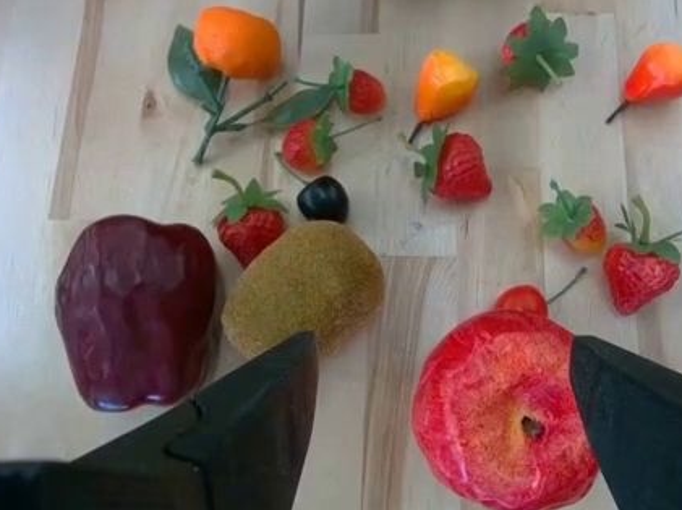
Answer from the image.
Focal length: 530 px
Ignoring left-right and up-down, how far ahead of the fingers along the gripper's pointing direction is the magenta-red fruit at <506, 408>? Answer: It's 6.0 cm.
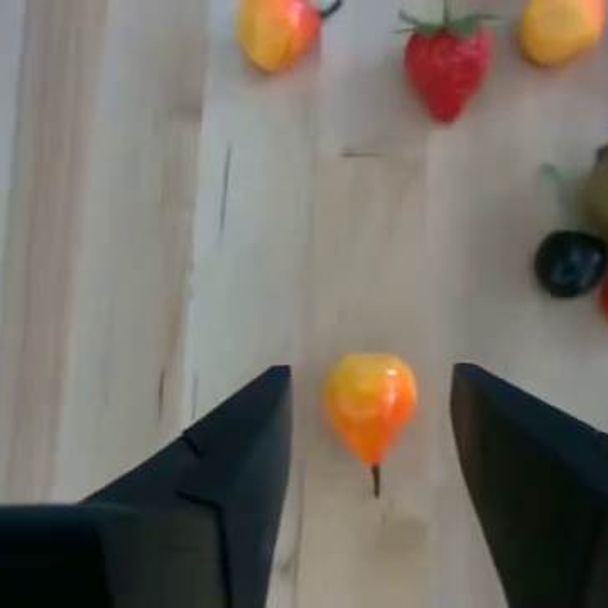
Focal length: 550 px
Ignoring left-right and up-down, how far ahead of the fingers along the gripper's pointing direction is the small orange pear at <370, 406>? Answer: It's 5.6 cm.
